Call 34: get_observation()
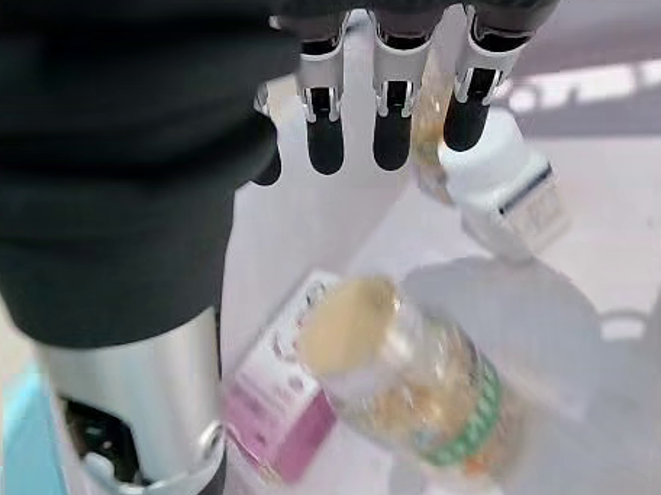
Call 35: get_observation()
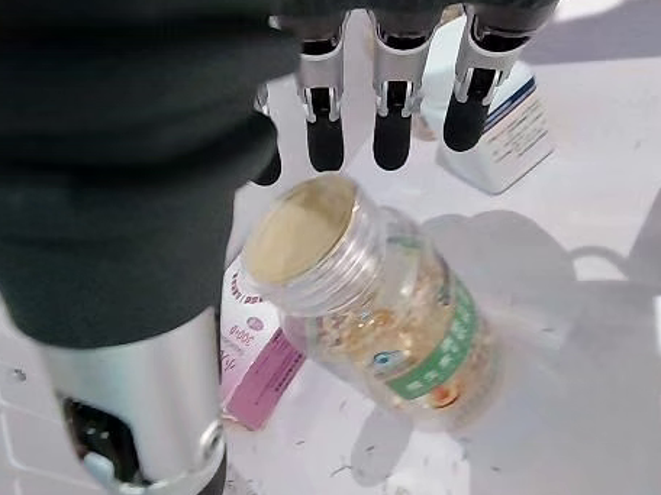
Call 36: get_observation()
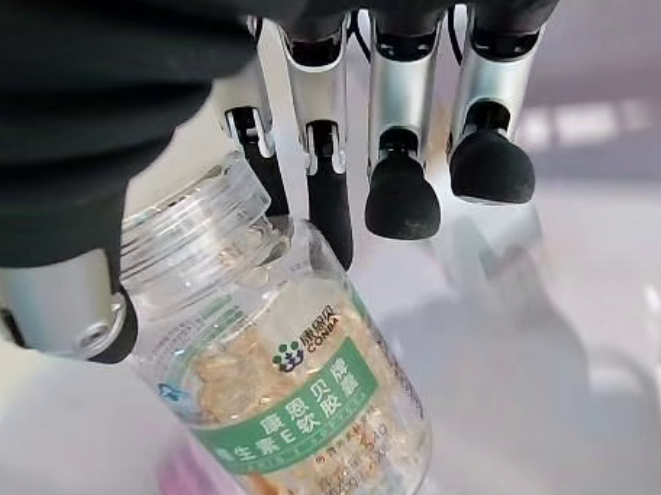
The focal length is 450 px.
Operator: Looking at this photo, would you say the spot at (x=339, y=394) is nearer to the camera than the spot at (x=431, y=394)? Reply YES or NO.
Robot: YES
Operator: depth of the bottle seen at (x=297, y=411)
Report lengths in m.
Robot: I'd estimate 0.082 metres.
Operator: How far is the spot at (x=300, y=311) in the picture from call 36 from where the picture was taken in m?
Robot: Around 0.084 metres.
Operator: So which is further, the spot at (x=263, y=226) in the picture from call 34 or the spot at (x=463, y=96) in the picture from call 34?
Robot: Probably the spot at (x=263, y=226) in the picture from call 34.
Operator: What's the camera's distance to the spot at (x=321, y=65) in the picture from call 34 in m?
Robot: Its depth is about 0.126 metres.
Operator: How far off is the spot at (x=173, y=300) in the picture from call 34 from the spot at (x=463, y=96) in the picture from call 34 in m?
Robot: Around 0.106 metres, point to point.
